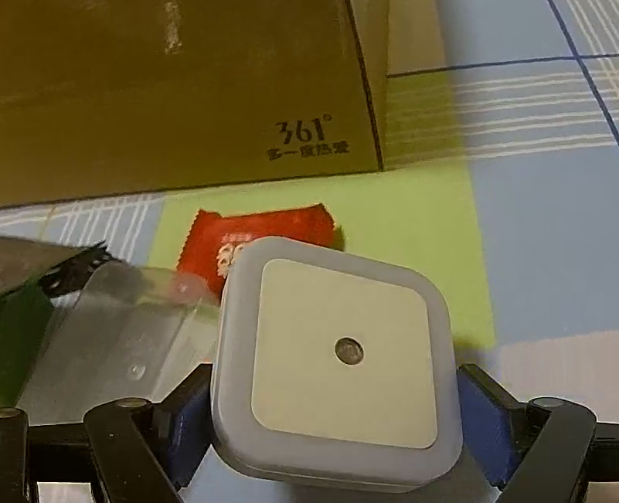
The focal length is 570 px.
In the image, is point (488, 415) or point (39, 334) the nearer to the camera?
point (488, 415)

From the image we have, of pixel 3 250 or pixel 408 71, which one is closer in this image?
pixel 3 250

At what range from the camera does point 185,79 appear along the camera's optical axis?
0.723 ft

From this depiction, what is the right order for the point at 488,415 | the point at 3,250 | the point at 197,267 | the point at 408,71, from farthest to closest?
the point at 408,71, the point at 197,267, the point at 3,250, the point at 488,415

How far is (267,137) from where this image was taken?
0.242 metres

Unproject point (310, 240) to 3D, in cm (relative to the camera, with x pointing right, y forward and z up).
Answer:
(0.0, 21.7, 0.4)

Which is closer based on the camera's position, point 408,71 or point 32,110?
point 32,110

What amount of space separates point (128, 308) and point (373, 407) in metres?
0.144

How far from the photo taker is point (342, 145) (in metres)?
0.242

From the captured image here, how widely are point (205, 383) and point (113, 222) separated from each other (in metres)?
0.178

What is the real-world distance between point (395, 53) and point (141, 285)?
0.617 ft

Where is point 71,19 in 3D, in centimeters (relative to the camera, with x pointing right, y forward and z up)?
(-9.5, 19.9, 9.0)

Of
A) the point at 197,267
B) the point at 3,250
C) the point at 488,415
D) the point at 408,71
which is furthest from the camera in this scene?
the point at 408,71

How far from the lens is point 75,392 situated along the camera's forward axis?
0.208m

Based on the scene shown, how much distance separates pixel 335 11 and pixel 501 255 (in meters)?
0.110

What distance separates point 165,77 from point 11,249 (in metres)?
0.092

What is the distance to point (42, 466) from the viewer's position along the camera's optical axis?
0.082 m

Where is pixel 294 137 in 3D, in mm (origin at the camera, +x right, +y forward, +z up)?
(-7, 241, 48)

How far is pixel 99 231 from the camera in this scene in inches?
10.64

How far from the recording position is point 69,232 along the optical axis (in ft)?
0.906

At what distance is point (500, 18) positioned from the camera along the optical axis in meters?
0.311

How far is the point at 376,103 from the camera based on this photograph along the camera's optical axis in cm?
23.1

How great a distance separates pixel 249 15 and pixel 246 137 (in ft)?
0.197
